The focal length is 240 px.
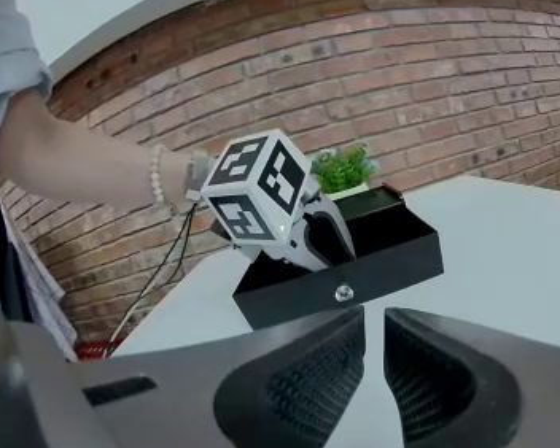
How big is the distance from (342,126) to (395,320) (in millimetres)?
592

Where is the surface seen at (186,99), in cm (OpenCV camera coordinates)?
(-27.6, -32.8, 63.7)

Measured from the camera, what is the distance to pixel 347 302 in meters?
0.299

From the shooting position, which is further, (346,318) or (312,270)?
(312,270)

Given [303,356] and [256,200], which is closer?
[303,356]

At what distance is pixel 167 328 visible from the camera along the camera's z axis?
43.7cm

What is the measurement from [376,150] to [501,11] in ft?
2.247

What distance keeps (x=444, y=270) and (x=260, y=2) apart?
2.551ft

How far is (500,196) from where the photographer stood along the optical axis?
355 millimetres

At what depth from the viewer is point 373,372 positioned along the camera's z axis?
196 millimetres

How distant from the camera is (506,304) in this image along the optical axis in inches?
6.57

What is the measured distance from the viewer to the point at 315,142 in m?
0.612

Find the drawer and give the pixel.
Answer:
[338,275]

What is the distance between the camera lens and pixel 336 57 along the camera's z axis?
1.753 ft

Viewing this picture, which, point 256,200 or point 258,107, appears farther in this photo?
point 258,107

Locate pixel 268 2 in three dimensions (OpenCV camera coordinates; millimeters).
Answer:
(-85, -591, 518)

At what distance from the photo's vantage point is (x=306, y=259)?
0.283 metres

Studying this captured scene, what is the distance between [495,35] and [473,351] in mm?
928
